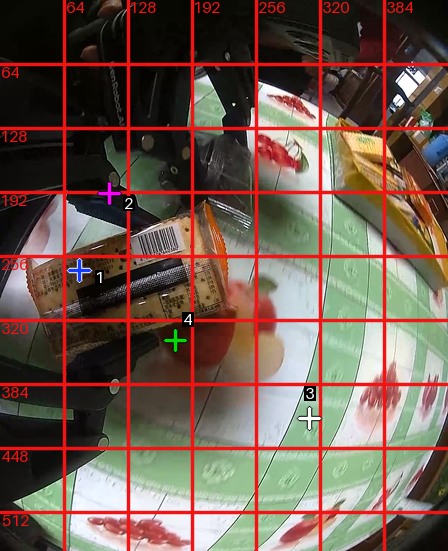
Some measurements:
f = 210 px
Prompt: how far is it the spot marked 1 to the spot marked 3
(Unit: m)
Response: 0.180 m

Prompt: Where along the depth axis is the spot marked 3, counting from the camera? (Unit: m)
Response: 0.122 m

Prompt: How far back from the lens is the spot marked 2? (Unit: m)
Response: 0.072 m

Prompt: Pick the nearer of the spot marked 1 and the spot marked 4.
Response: the spot marked 1

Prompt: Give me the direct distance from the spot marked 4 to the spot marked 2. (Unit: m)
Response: 0.089 m

